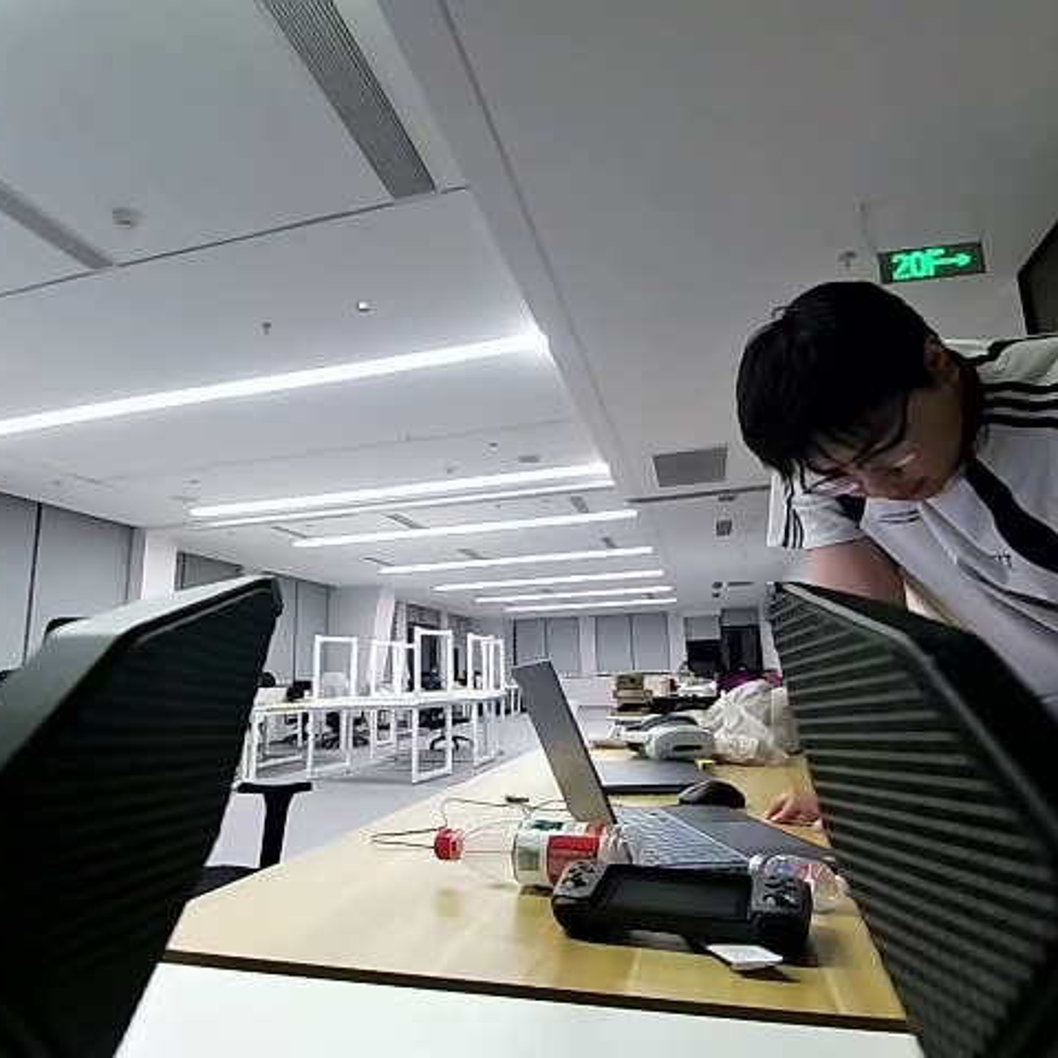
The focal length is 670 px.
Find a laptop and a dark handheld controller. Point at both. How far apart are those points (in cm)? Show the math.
Laptop: pixel (671, 847), depth ≈ 75.6 cm
Dark handheld controller: pixel (602, 902), depth ≈ 54.1 cm
Offset across the image ≈ 10.9 cm
Depth offset = 75.6 - 54.1 = 21.5 cm
Total distance = √(offset across the image² + depth offset²) = √(10.9² + 21.5²) = 24.1 cm
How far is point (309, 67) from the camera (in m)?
1.991
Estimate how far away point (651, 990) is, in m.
0.441
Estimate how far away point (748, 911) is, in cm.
51.0
